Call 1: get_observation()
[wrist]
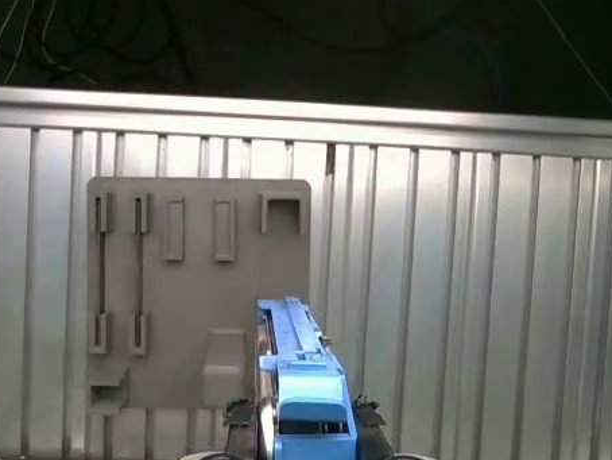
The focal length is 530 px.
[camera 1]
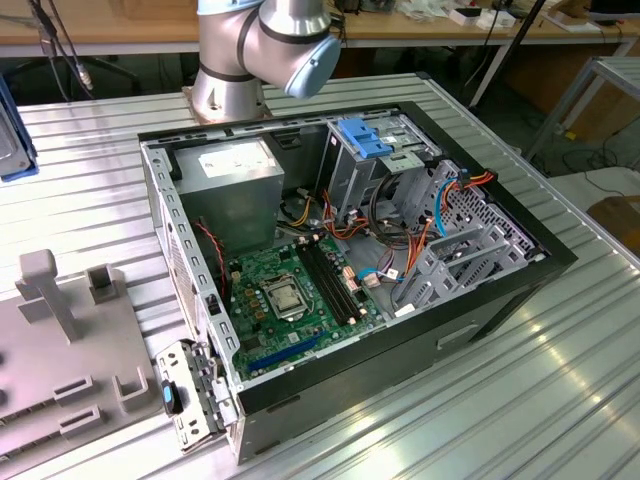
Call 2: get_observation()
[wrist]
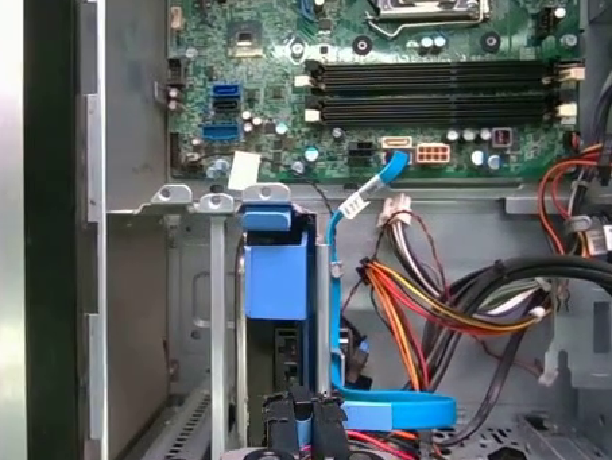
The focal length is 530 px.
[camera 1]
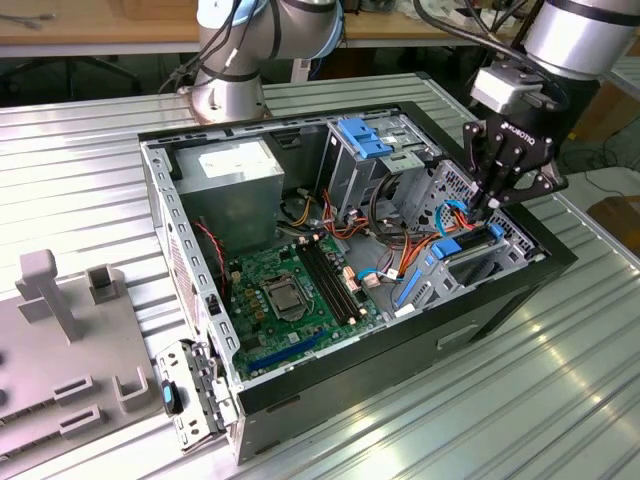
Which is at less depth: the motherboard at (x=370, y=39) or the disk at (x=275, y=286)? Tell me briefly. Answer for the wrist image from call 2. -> The disk, by the look of it.
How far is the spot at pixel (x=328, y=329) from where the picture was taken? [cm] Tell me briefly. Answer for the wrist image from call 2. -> Somewhere near 20.2 centimeters.
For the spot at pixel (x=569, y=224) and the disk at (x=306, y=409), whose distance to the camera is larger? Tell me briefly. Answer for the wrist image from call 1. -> The spot at pixel (x=569, y=224) lies farther out.
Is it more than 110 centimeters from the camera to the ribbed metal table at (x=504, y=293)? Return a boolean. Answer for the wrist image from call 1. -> False
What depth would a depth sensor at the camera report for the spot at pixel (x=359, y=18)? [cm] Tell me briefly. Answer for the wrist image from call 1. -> About 130.6 centimeters from the camera.
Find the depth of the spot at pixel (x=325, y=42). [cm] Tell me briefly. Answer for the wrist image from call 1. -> Looks like 130.3 centimeters.
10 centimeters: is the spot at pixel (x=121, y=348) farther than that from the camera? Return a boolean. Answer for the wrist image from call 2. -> True
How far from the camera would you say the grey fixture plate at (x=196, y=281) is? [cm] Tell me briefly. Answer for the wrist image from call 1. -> Maybe 49.1 centimeters.
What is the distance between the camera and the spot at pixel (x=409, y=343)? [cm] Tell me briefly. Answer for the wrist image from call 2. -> I'd estimate 27.5 centimeters.
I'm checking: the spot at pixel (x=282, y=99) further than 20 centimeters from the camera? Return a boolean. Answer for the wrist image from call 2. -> True
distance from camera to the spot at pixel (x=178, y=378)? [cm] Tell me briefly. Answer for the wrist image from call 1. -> The depth is 49.7 centimeters.
